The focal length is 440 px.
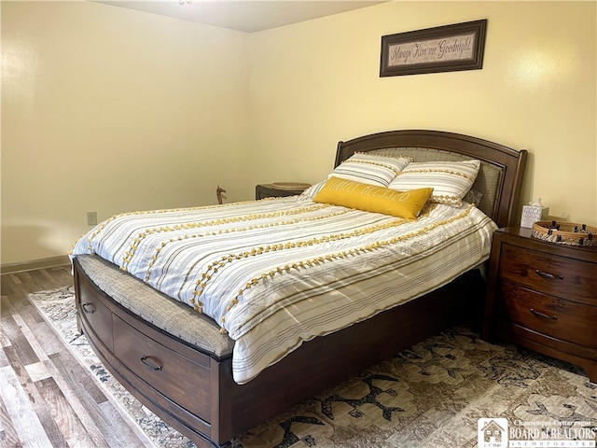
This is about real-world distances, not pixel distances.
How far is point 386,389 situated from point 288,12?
10.4 feet

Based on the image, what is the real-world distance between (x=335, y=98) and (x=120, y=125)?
195 centimetres

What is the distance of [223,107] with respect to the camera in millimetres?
4641

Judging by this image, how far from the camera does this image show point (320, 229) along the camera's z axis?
2.40m

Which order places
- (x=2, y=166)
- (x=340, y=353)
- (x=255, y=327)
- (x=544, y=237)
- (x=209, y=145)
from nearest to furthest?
(x=255, y=327) < (x=340, y=353) < (x=544, y=237) < (x=2, y=166) < (x=209, y=145)

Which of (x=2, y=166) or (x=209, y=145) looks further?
(x=209, y=145)

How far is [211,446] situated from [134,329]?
0.60 m

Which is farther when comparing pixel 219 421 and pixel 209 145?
pixel 209 145

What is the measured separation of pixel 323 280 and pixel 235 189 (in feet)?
10.8

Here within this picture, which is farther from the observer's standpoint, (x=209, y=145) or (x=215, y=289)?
(x=209, y=145)

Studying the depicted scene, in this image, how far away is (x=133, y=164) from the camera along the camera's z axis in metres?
4.09

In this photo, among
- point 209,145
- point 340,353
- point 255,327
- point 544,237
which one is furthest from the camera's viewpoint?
point 209,145

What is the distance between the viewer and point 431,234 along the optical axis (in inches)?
94.0

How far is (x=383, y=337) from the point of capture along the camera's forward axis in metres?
2.16

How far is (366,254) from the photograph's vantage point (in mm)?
2016

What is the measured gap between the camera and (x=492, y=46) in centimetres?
289

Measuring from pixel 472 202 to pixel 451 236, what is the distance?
1.96 ft

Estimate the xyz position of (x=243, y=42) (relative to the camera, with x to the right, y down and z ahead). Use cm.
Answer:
(-58, -193, 466)

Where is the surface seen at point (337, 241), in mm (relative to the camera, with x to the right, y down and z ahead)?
(192, 86, 2172)

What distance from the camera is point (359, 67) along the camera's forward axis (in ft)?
12.1

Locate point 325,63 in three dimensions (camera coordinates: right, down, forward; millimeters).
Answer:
(241, -1449, 3965)

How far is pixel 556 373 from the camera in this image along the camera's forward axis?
90.4 inches

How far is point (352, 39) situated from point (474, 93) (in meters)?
1.22
